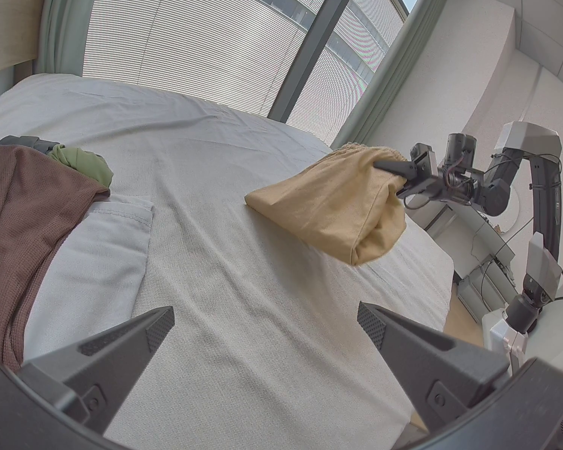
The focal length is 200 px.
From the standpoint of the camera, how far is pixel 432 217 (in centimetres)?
207.0

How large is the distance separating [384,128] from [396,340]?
2302 millimetres

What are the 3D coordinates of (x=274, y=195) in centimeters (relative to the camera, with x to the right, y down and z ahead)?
(-1.3, -5.3, 34.7)

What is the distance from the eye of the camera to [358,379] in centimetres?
22.7

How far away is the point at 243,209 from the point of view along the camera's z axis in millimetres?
381

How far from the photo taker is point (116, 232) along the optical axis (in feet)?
0.592

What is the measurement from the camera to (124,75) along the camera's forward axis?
674 mm

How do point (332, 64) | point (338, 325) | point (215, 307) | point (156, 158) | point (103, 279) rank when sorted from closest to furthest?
1. point (103, 279)
2. point (215, 307)
3. point (338, 325)
4. point (156, 158)
5. point (332, 64)

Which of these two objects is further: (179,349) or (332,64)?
(332,64)

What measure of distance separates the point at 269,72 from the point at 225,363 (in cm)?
157.5

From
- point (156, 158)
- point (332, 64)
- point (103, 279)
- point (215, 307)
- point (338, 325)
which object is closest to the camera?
point (103, 279)

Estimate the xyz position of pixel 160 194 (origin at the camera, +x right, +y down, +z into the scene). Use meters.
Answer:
(-0.208, -0.051, 0.296)

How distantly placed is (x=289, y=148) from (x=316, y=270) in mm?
674

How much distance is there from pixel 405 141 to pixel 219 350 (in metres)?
2.242

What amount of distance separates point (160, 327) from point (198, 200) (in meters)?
0.290

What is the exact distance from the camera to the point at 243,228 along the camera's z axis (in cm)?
34.3

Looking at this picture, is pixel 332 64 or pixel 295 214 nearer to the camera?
pixel 295 214

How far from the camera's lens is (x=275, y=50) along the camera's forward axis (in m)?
1.047

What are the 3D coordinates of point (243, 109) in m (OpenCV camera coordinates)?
(-0.268, -0.848, 1.263)

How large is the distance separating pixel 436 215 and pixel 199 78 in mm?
2735

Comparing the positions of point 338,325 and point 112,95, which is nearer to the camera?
point 338,325

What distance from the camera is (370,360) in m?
0.261

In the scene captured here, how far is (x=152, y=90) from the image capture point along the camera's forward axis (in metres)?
0.689
